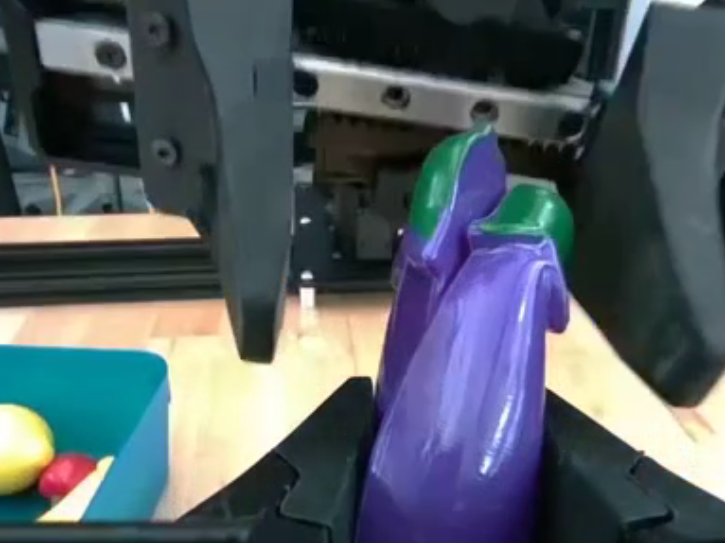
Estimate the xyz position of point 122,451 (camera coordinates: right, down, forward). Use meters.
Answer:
(-0.094, 0.071, 0.240)

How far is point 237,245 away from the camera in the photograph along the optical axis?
0.320 ft

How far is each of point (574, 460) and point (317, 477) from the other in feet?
0.100

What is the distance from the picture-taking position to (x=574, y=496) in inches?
2.68

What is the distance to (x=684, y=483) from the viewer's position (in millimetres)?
65

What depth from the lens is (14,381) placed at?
30.6cm

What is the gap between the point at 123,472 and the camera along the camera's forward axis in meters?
0.246

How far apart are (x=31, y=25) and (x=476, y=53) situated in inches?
3.61

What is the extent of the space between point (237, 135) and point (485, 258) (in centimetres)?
4.4

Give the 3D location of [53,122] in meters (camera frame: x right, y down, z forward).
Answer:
(-0.068, -0.033, 0.139)

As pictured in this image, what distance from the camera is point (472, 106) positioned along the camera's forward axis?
139mm

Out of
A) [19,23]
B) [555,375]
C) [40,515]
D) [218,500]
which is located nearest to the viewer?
[218,500]

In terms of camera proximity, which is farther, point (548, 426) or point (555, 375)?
point (555, 375)

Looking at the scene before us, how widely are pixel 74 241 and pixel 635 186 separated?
509 mm

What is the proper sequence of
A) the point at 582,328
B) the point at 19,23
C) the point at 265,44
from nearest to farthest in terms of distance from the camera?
the point at 265,44, the point at 19,23, the point at 582,328

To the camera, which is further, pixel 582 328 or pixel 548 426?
pixel 582 328

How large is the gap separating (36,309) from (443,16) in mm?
422

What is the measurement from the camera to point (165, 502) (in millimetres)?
301

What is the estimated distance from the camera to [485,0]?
0.437 ft

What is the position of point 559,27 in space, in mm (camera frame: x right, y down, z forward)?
(43, -54, 135)

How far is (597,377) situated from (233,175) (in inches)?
13.85

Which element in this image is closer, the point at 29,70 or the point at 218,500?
the point at 218,500

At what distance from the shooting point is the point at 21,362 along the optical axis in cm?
30.3
